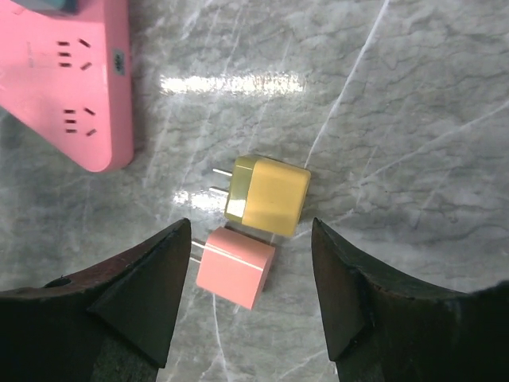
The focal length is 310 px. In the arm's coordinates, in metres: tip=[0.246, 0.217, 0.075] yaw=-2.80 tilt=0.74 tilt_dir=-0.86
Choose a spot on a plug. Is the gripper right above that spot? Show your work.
Plug: at (266, 195)
Spot straight below the gripper: (272, 208)
Gap right in the image ~ -0.004 m
Gap up in the image ~ 0.008 m
Image right, in the arm's axes = (cos(yaw), sin(yaw)) = (cos(-2.80), sin(-2.80)) = (-0.942, -0.335)
Image up, in the arm's axes = (-sin(yaw), cos(yaw)) = (0.335, -0.942)
Move = gap right * image right + gap up * image up = -0.004 * (-0.942, -0.335) + 0.008 * (0.335, -0.942) = (0.006, -0.006) m
Target = tip + move = (0.246, 0.217) + (0.006, -0.006) = (0.252, 0.211) m
Length of the move = sqrt(0.006**2 + (-0.006)**2) = 0.008 m
Lined up (within 0.02 m)? 0.008 < 0.02, so yes
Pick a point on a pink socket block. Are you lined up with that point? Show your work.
Pink socket block: at (235, 260)
Spot straight below the gripper: (272, 208)
Gap right in the image ~ -0.023 m
Gap up in the image ~ -0.036 m
Image right, in the arm's axes = (cos(yaw), sin(yaw)) = (cos(-2.80), sin(-2.80)) = (-0.942, -0.335)
Image up, in the arm's axes = (-sin(yaw), cos(yaw)) = (0.335, -0.942)
Move = gap right * image right + gap up * image up = -0.023 * (-0.942, -0.335) + (-0.036) * (0.335, -0.942) = (0.010, 0.042) m
Target = tip + move = (0.246, 0.217) + (0.010, 0.042) = (0.256, 0.259) m
Length of the move = sqrt(0.010**2 + 0.042**2) = 0.043 m
Lined up (within 0.02 m)? 0.043 >= 0.02, so no
